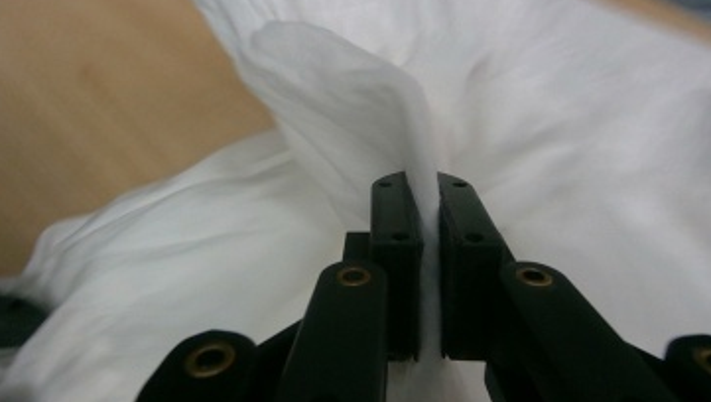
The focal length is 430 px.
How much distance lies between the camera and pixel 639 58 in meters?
0.231

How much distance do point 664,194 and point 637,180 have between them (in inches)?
0.54

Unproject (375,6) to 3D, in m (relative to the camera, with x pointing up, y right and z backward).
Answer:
(0.108, 0.011, -0.235)

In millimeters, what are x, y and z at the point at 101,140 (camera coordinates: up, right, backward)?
(27, -111, -192)

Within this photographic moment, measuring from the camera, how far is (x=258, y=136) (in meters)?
0.199

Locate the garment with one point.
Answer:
(353, 81)

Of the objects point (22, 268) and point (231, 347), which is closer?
point (231, 347)

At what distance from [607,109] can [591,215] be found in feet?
0.216

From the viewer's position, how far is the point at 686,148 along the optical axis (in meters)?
0.207

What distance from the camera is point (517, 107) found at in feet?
0.684

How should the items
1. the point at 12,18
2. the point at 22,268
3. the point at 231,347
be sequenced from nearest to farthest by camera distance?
1. the point at 231,347
2. the point at 22,268
3. the point at 12,18

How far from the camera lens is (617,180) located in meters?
0.197

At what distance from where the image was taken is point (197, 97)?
0.667 feet

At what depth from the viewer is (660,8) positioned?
0.795 ft

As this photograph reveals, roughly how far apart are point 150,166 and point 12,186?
0.054 m

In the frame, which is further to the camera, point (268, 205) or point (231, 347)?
point (268, 205)

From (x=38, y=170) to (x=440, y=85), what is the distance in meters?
0.185

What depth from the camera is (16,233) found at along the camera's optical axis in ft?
0.568
